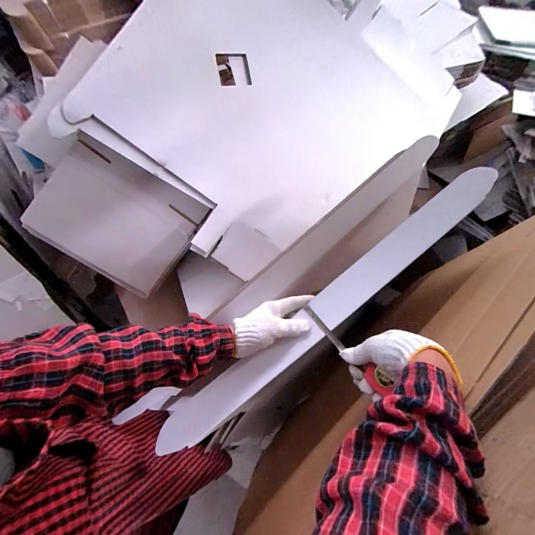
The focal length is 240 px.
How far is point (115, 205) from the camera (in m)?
0.598
